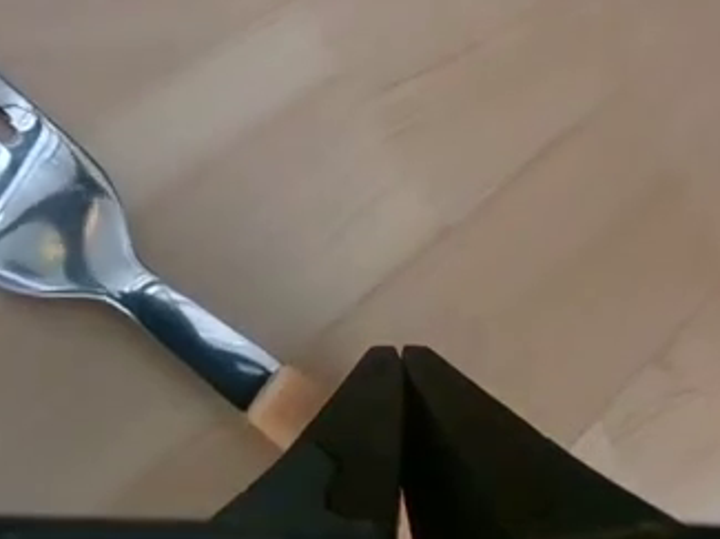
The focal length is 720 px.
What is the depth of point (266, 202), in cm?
10.2
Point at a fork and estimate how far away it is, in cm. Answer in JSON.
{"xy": [32, 218], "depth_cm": 9.0}
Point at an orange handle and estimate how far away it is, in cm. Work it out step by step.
Position in the image: (278, 393)
Edge pixels: (261, 434), (309, 376)
Span in the image = sqrt((309 - 261)**2 + (434 - 376)**2) = 75 px
Actual span ~ 1.0 cm
Depth = focal length * actual span / span in the image = 720 * 1.0 / 75 = 9.6 cm
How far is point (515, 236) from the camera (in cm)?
11.6
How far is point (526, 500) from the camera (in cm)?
6.3
